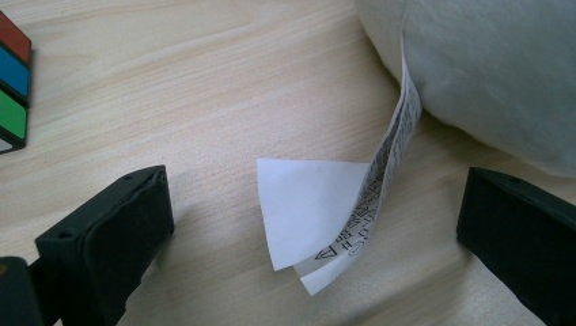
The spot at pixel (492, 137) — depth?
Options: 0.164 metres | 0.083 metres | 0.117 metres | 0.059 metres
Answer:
0.083 metres
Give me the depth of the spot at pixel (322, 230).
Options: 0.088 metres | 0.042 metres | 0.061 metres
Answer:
0.088 metres
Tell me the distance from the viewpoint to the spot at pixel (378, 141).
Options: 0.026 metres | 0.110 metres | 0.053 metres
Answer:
0.110 metres
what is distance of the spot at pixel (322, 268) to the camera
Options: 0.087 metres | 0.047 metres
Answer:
0.087 metres
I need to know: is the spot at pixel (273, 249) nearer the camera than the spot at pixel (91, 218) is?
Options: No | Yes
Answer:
No
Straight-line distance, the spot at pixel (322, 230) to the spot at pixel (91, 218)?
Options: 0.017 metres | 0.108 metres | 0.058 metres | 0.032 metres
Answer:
0.058 metres
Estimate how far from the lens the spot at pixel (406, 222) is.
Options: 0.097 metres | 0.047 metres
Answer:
0.097 metres
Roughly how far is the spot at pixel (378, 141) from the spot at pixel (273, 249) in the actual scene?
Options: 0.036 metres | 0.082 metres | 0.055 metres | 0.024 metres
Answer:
0.055 metres
